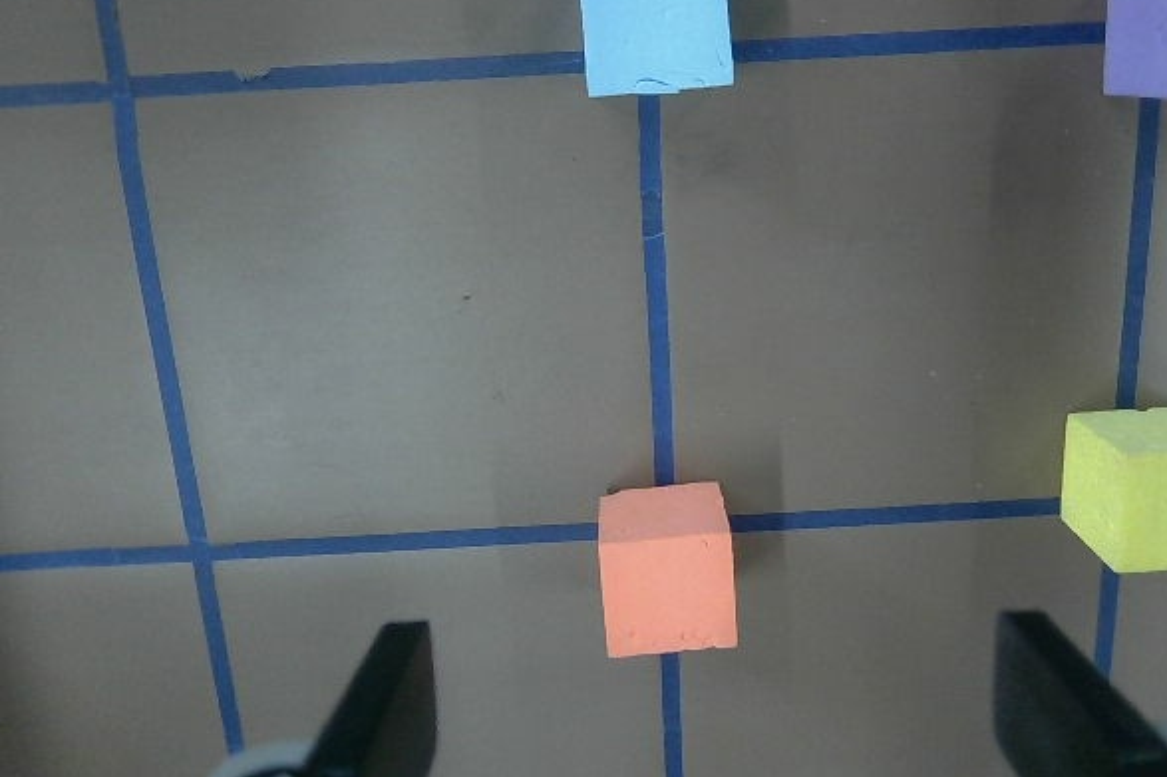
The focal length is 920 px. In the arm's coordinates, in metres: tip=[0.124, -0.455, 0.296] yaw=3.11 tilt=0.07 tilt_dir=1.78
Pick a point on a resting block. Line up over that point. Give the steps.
Resting block: at (1160, 481)
Going straight down, the gripper lands at: (658, 317)
Offset right in the image: about 0.223 m
Offset up in the image: about -0.070 m
Image right, in the arm's axes = (cos(yaw), sin(yaw)) = (cos(3.11), sin(3.11)) = (-1.000, 0.032)
Image up, in the arm's axes = (-sin(yaw), cos(yaw)) = (-0.032, -1.000)
Move = offset right * image right + offset up * image up = 0.223 * (-1.000, 0.032) + (-0.070) * (-0.032, -1.000) = (-0.221, 0.077) m
Goal = tip + move = (0.124, -0.455) + (-0.221, 0.077) = (-0.097, -0.378) m
Length of the move = sqrt((-0.221)^2 + 0.077^2) = 0.234 m
Lined up already (within 0.02 m)? 0.234 >= 0.02, so no
